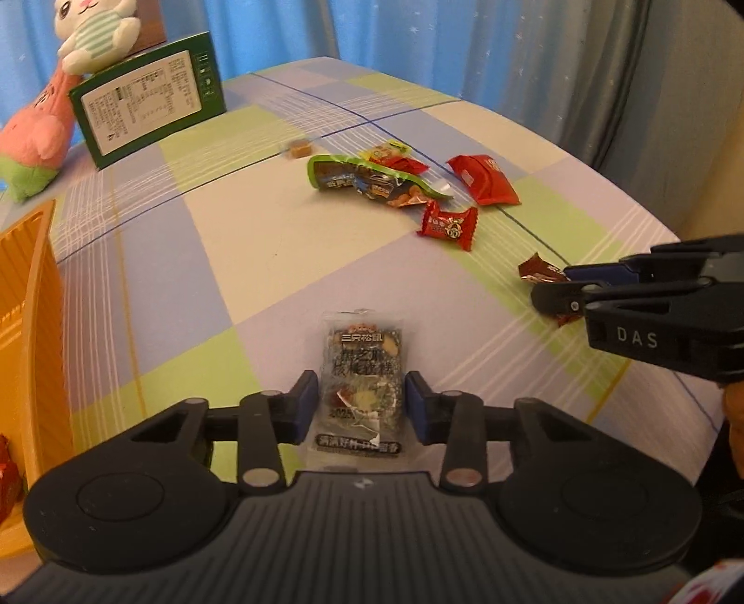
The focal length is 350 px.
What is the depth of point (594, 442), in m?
0.062
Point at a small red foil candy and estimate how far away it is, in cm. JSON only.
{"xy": [487, 183], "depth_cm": 26.1}
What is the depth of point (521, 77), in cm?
83.5
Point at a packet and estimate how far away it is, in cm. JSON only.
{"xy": [360, 410], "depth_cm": 14.0}
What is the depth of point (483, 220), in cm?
25.7
